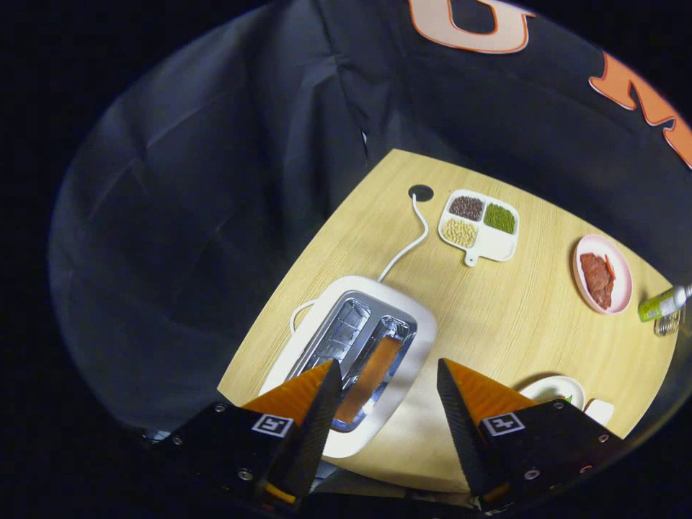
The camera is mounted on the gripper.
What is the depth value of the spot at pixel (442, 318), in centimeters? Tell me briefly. The distance from the camera to the spot at pixel (442, 318) is 33.8cm.
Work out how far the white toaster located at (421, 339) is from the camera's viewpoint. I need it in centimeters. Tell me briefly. In camera coordinates, the white toaster located at (421, 339) has a depth of 18.5cm.
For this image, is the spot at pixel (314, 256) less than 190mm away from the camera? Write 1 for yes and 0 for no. 0
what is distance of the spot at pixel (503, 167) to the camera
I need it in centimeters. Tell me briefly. The camera sees the spot at pixel (503, 167) at a depth of 52.0cm.
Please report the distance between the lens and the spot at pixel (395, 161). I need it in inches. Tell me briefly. The distance from the camera to the spot at pixel (395, 161) is 21.9in.
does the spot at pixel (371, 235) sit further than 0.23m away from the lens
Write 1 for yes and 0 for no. 1
